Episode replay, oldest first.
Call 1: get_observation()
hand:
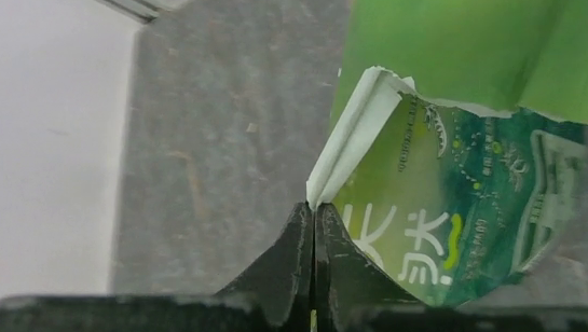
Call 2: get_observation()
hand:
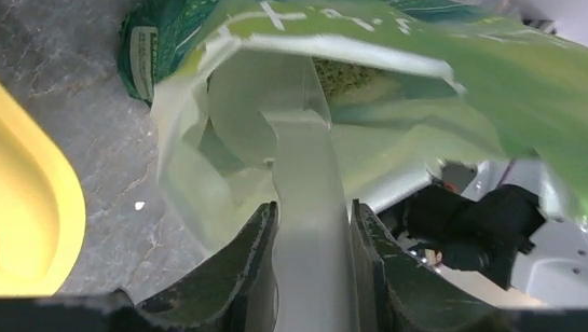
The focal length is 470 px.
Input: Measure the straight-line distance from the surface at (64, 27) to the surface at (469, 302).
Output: About 0.303 meters
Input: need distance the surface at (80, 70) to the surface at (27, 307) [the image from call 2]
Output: About 0.307 meters
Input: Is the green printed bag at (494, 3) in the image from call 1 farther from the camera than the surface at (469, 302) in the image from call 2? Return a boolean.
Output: True
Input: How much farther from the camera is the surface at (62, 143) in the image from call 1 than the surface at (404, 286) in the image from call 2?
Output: 0.512 meters
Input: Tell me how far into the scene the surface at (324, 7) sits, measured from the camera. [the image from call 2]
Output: About 0.173 meters
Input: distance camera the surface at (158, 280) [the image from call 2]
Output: About 0.381 meters
